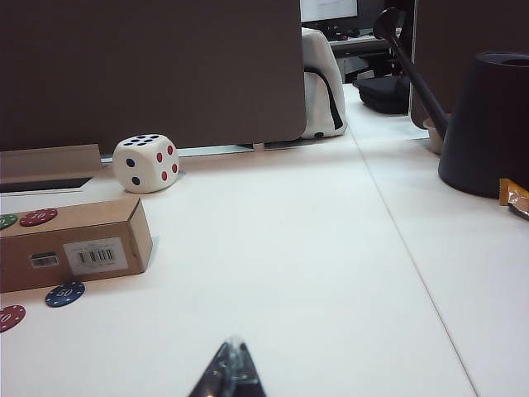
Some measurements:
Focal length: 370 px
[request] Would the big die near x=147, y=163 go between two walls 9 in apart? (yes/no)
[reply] yes
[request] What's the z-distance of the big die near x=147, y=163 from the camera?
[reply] The camera is separated from the big die near x=147, y=163 by 60.7 cm.
